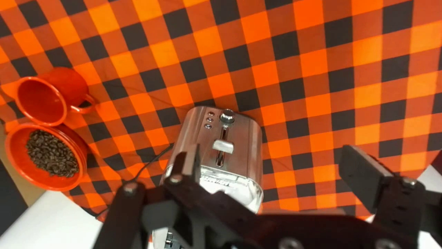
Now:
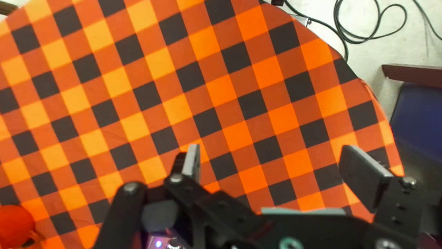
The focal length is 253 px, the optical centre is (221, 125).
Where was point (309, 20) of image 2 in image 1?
out of view
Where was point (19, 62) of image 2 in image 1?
out of view
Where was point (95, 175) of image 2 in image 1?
[146, 42]
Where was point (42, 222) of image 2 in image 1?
[92, 86]
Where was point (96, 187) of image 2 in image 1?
[146, 55]
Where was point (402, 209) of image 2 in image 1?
on the gripper
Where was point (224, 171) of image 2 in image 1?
[285, 51]
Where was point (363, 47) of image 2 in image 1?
out of view
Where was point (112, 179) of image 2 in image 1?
[164, 48]
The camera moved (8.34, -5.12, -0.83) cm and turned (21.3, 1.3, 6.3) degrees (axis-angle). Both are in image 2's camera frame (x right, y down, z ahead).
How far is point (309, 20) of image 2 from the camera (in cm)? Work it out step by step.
Match in image 1: out of view, so can't triangulate
Depth ≈ 109.6 cm
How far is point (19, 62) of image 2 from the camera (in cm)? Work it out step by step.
Match in image 1: out of view, so can't triangulate
Depth ≈ 43.2 cm
